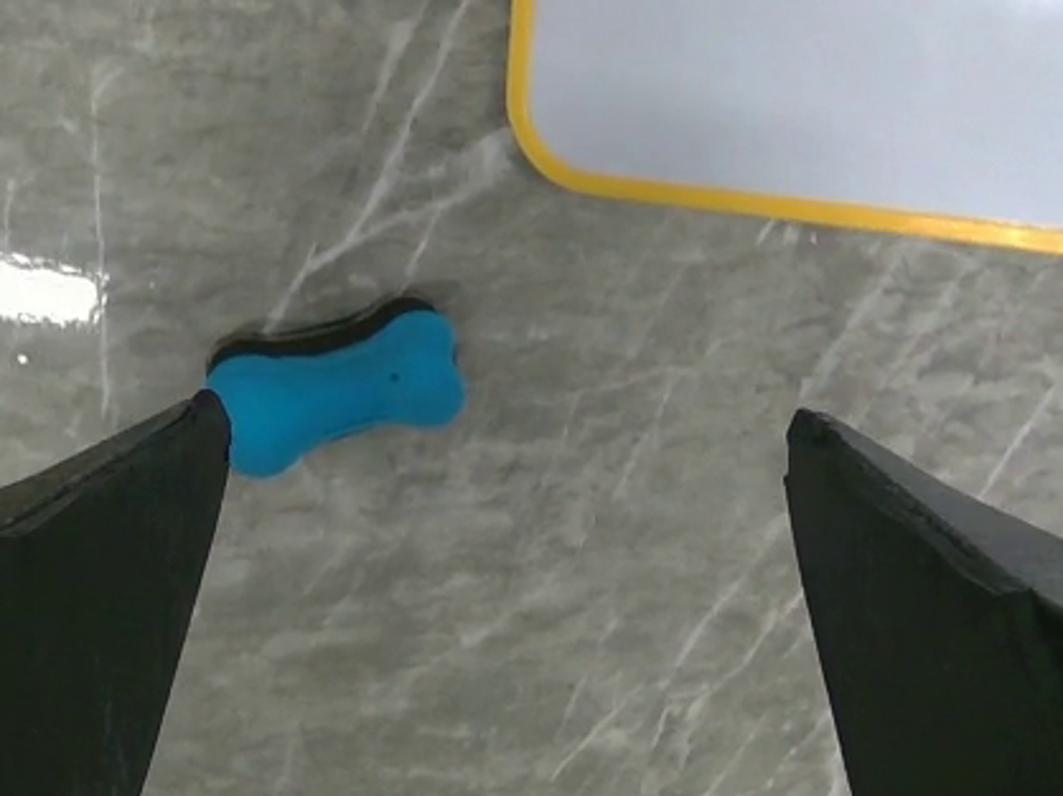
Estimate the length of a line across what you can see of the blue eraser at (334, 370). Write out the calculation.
Physical size: about 3.3 cm
Opposite edges: (321, 325), (352, 433)
Size in the image = sqrt((352 - 321)^2 + (433 - 325)^2) = 112 px
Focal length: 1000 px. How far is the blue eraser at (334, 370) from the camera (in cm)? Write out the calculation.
Distance = focal length * physical size / size in the image = 1000 * 3.3 / 112 = 29.5 cm
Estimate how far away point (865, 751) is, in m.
0.112
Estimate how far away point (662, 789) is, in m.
0.401
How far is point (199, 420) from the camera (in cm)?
14.0
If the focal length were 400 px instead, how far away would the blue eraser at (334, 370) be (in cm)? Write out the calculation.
Distance = focal length * physical size / size in the image = 400 * 3.3 / 112 = 11.8 cm
